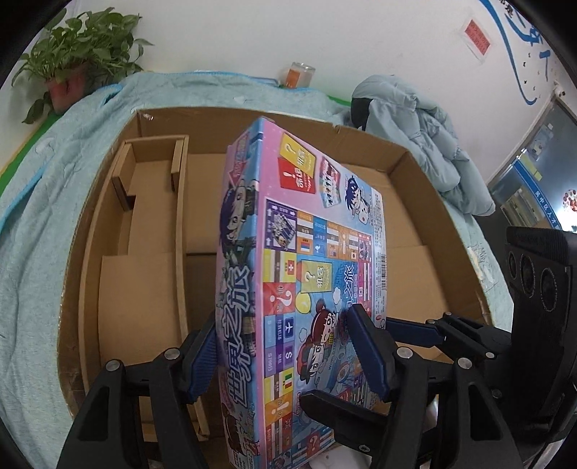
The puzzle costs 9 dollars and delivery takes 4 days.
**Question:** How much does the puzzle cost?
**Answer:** The puzzle costs 9 dollars.

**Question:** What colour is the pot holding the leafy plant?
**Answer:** Reddish brown

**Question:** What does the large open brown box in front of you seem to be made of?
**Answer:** It seems to be made of cardboard.

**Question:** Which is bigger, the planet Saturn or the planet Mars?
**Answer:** Saturn

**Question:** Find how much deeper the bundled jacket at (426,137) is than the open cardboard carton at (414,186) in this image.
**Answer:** 7.8cm.

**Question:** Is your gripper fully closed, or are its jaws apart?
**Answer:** Jaws apart, around a colourful box

